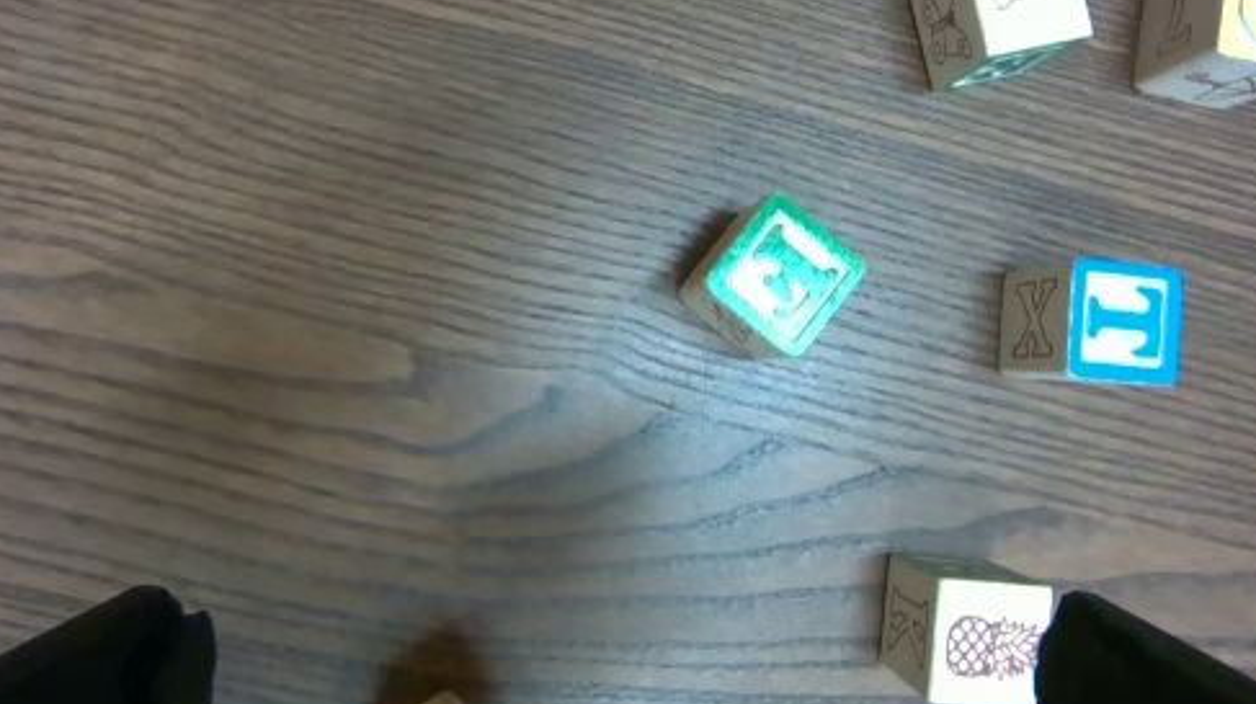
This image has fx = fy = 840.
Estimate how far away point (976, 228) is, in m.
0.240
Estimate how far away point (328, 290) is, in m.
0.221
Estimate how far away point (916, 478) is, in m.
0.235
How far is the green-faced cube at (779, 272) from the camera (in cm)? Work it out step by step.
Physical size ≈ 3.5 cm
Endpoints: (728, 336), (819, 224)
Size in pixels = √((819 - 728)² + (336 - 224)²) = 144 px
Depth = focal length · physical size / size in pixels = 840 · 3.5 / 144 = 20.4 cm
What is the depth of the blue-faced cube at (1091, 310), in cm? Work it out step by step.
Physical size ≈ 3.1 cm
Endpoints: (1087, 381), (1095, 260)
Size in pixels = √((1095 - 1087)² + (381 - 260)²) = 121 px
Depth = focal length · physical size / size in pixels = 840 · 3.1 / 121 = 21.5 cm
